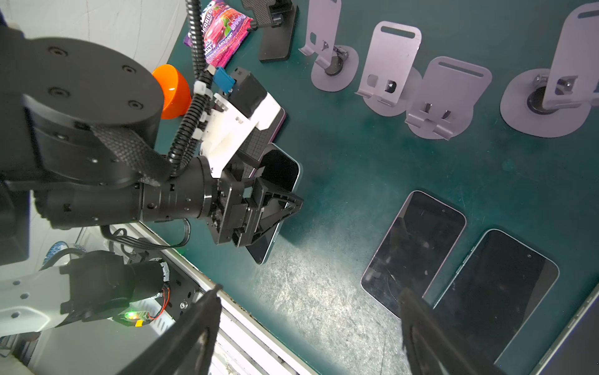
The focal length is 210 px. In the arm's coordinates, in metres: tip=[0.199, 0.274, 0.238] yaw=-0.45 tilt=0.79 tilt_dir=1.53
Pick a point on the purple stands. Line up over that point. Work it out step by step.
Purple stands: pixel (391, 64)
Where the gripper would land: (368, 256)
Offset right in the picture ≈ 0.053 m
Offset up in the picture ≈ 0.221 m
Picture right, in the arm's axes = (cos(yaw), sin(yaw)) = (cos(-0.45), sin(-0.45)) = (0.900, -0.435)
Picture up, in the arm's axes = (-sin(yaw), cos(yaw)) = (0.435, 0.900)
Move = offset right · picture right + offset up · picture up = 0.053 · (0.900, -0.435) + 0.221 · (0.435, 0.900) = (0.144, 0.176) m
Goal = tip + move = (0.199, 0.274) + (0.144, 0.176) = (0.343, 0.450) m
Distance to move = √(0.144² + 0.176²) = 0.227 m
Lined up before the move (within 0.02 m)? 0.227 ≥ 0.02, so no
